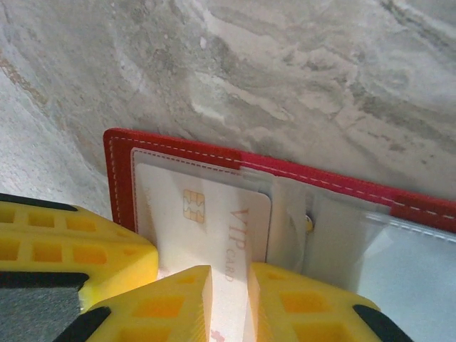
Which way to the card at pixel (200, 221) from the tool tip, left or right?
left
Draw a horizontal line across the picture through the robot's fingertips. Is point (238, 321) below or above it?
below
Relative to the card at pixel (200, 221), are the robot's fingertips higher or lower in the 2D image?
lower
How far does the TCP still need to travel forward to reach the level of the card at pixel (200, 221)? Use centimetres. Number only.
1.1
